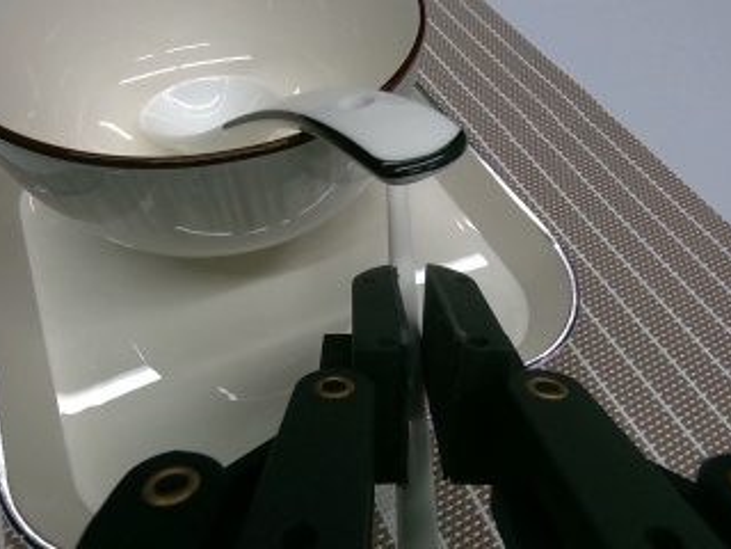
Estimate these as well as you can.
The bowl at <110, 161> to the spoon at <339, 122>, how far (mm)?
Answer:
43 mm
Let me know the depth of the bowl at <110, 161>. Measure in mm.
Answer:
90 mm
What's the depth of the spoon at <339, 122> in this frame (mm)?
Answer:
82 mm
